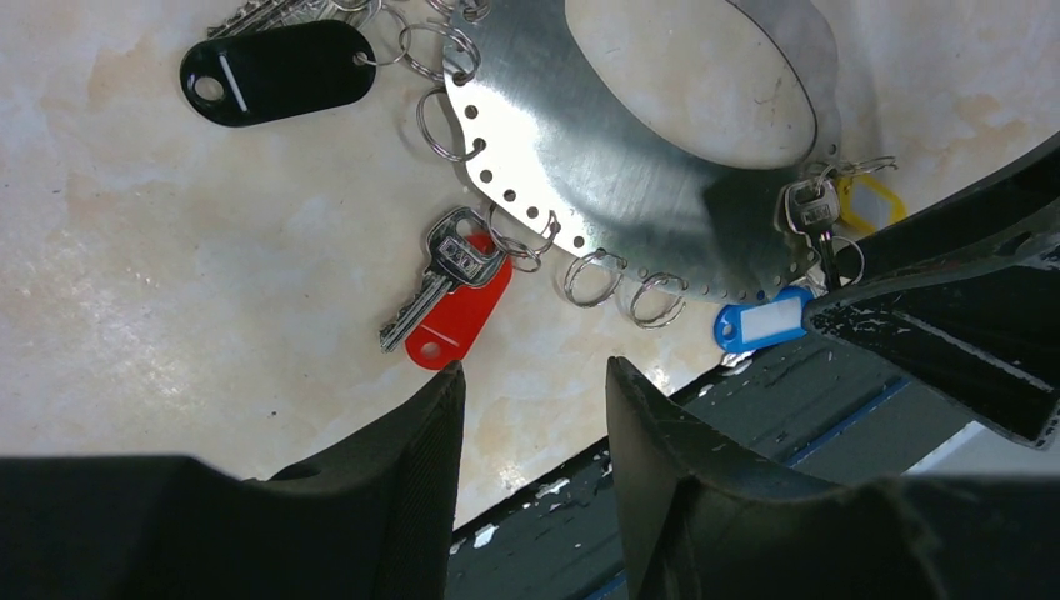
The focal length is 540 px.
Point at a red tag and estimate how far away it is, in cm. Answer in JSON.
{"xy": [439, 343], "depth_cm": 18.0}
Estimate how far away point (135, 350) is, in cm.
15.3
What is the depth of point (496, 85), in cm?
16.5
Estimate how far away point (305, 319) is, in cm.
16.6
